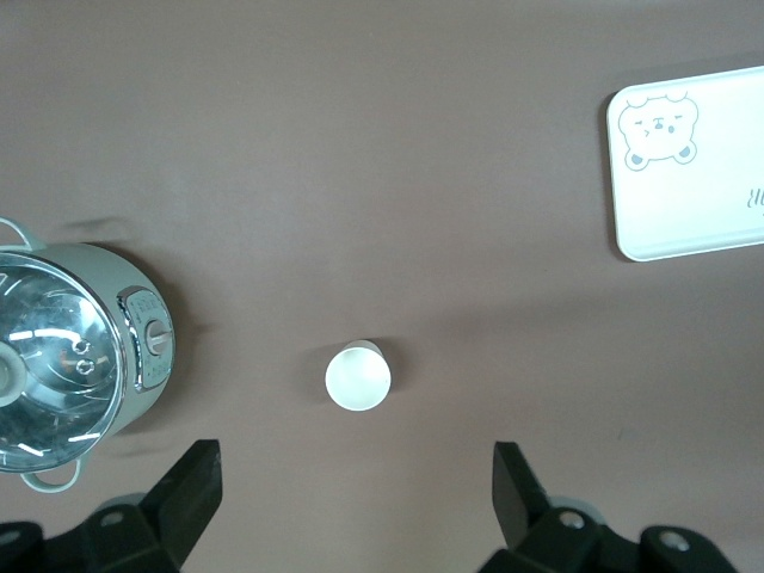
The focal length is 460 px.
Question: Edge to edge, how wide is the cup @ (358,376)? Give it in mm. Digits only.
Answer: 78

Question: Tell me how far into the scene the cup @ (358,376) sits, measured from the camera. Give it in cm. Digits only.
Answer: 54.3

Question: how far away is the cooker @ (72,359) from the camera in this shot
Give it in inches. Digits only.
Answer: 21.9

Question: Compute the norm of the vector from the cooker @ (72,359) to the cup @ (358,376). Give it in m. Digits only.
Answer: 0.349

